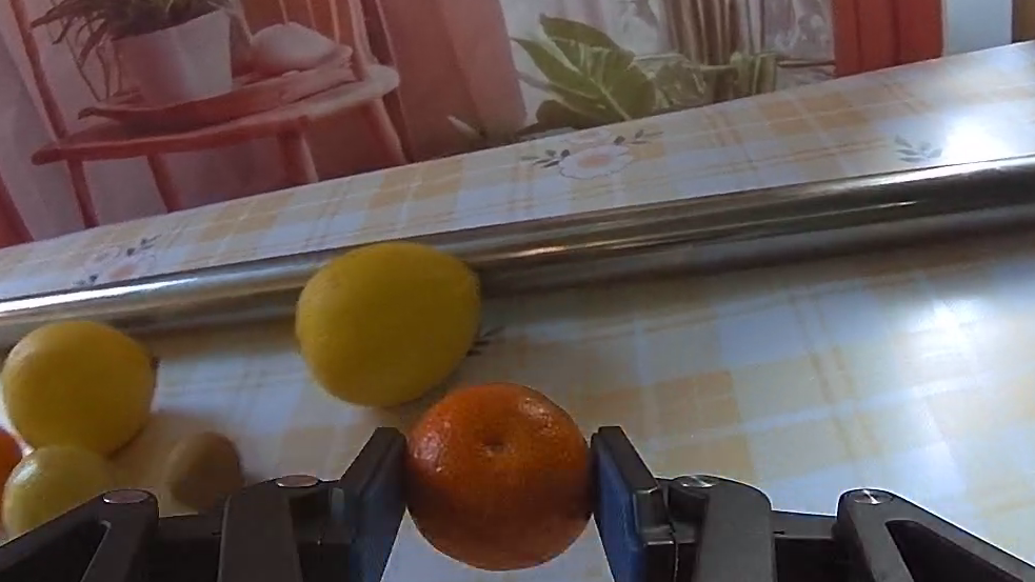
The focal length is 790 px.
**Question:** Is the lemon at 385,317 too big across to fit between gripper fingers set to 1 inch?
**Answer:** yes

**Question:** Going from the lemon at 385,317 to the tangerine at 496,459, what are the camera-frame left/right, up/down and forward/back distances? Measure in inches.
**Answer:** right by 1.4 inches, down by 0.6 inches, back by 4.6 inches

